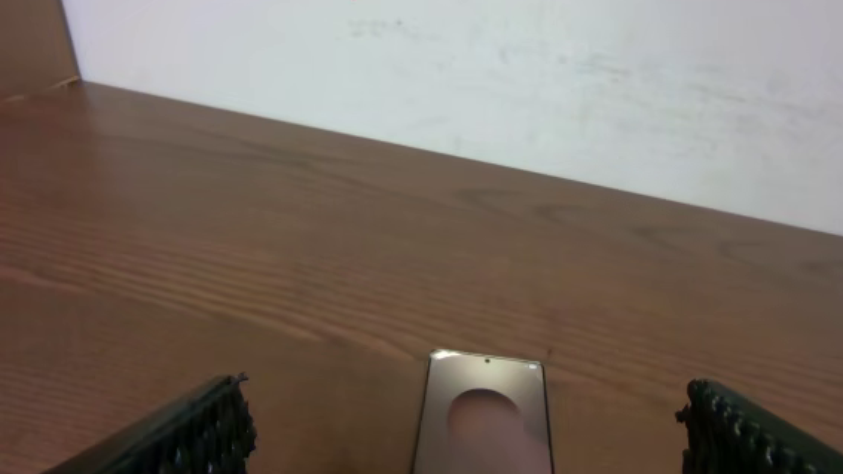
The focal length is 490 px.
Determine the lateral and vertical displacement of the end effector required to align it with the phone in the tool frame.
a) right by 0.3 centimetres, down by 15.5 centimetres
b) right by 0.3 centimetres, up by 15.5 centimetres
a) right by 0.3 centimetres, down by 15.5 centimetres
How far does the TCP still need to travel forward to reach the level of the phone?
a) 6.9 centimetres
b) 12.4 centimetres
b) 12.4 centimetres
